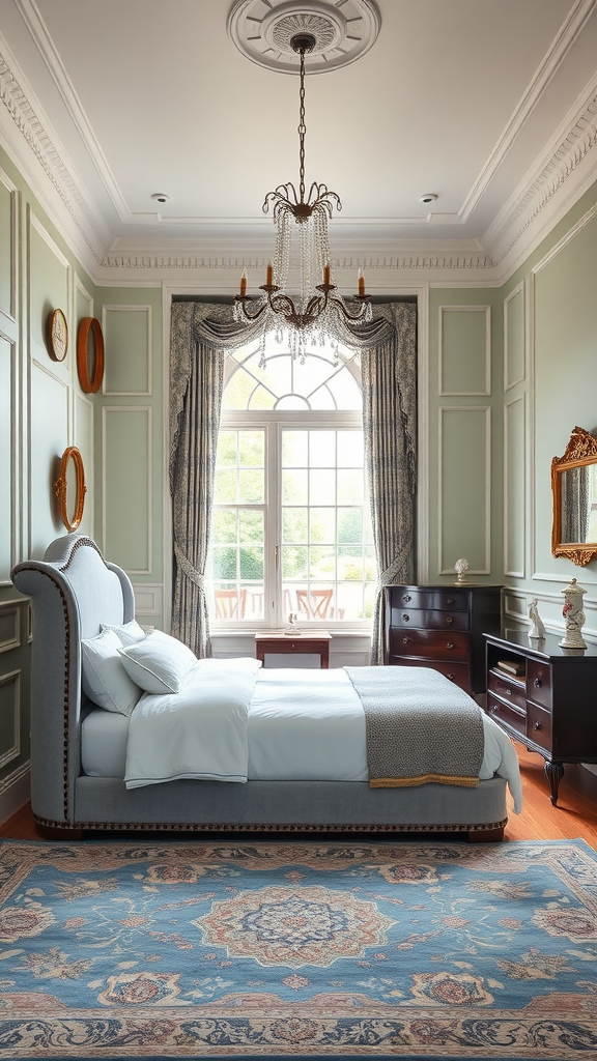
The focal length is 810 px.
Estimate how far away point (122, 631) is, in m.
4.230
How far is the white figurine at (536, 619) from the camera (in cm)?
452.7
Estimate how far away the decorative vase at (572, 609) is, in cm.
405.5
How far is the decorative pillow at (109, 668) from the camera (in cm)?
352.7
